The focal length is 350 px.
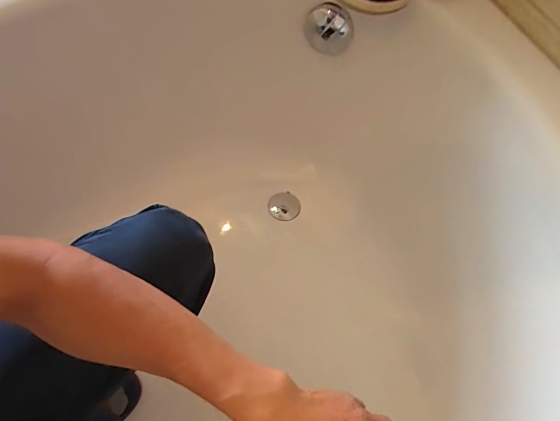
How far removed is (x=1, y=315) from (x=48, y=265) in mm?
51

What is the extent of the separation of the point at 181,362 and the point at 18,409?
17.4 centimetres

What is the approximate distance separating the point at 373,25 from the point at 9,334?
1.965 ft

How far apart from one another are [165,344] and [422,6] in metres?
0.533

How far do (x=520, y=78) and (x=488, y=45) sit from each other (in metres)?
0.073

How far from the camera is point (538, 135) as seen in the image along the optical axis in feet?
1.829

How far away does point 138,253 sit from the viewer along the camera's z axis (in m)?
0.377

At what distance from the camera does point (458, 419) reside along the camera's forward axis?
1.876 ft

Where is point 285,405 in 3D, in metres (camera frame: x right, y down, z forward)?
(0.005, 0.164, 0.300)

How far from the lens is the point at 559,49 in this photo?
421 mm

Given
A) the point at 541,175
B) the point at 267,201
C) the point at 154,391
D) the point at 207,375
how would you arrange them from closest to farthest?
the point at 207,375 < the point at 541,175 < the point at 154,391 < the point at 267,201

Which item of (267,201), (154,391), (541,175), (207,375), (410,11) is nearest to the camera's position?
(207,375)

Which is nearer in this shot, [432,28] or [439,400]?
[432,28]

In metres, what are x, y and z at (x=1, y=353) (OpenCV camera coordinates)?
(-0.262, 0.134, 0.339)

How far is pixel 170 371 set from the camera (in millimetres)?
297

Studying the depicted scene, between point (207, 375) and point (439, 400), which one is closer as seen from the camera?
point (207, 375)

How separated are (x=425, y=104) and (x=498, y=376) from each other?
0.466 m

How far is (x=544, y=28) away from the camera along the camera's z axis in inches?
17.11

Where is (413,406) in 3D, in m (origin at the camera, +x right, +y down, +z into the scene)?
(0.231, 0.338, 0.614)

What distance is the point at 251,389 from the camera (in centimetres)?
29.8

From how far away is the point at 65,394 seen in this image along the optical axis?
0.349m

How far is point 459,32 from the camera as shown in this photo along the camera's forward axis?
0.509m

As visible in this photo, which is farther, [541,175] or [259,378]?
[541,175]
